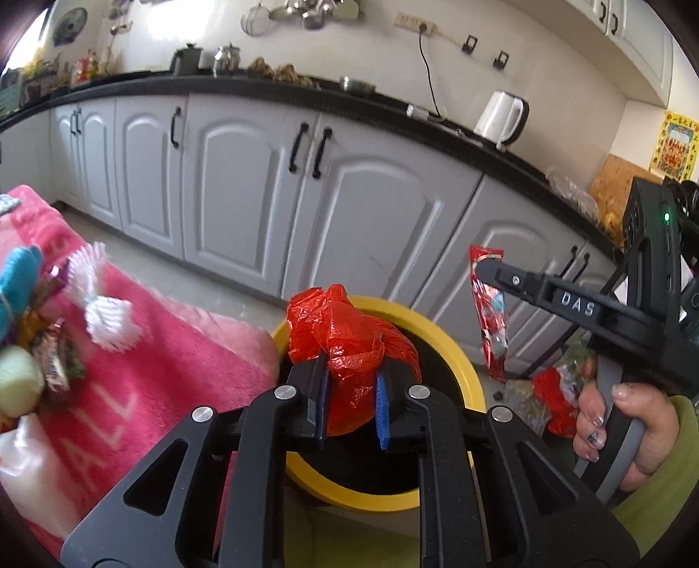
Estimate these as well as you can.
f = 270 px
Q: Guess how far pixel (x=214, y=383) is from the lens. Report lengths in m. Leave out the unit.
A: 0.16
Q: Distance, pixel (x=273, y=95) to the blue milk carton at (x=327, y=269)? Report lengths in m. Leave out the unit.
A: no blue milk carton in view
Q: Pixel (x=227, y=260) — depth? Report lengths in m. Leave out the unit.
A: 0.83
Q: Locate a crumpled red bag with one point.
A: (x=349, y=336)
